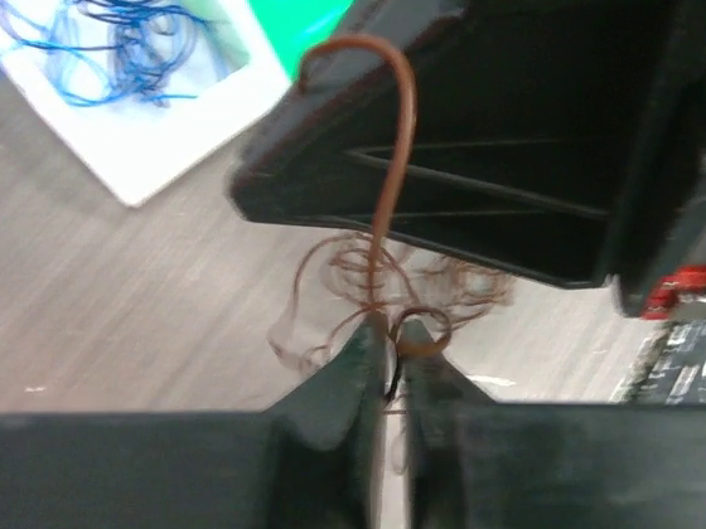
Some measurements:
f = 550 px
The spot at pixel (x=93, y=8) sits 34 centimetres from the camera.
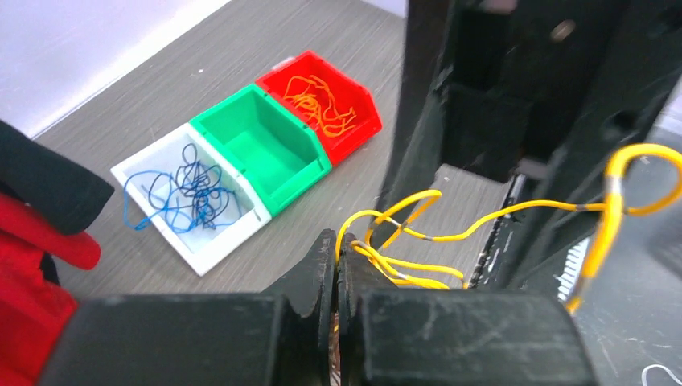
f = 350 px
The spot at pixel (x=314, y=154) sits 53 centimetres from the camera.
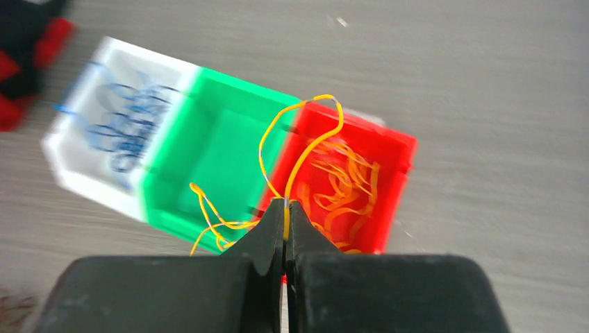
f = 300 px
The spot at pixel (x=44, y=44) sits 43 centimetres from the camera.
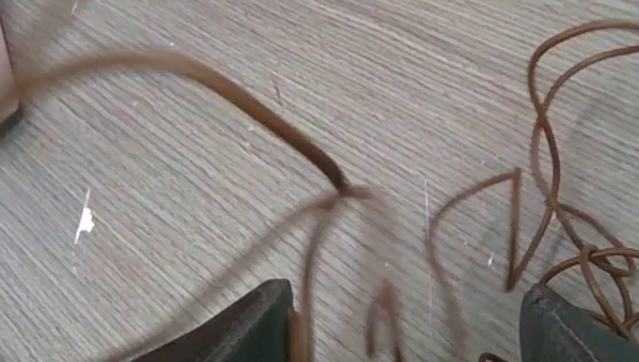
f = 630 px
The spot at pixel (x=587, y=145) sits 18 centimetres from the camera.
